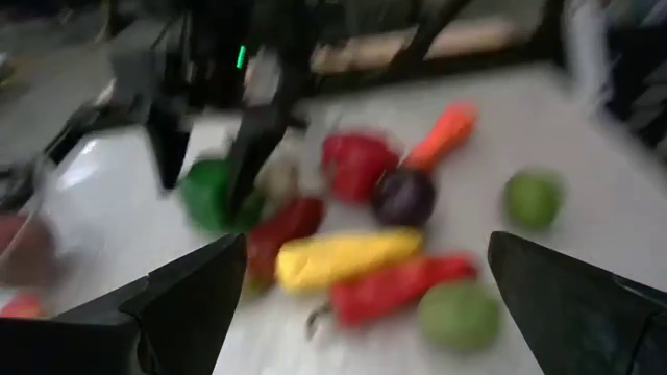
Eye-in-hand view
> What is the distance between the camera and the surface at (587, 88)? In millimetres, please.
405
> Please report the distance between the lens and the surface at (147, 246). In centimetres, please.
34
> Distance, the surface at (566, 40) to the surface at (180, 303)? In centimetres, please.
54
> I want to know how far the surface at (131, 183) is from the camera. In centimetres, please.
42
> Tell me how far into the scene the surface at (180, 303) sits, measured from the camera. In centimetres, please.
7
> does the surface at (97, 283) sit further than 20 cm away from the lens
Yes
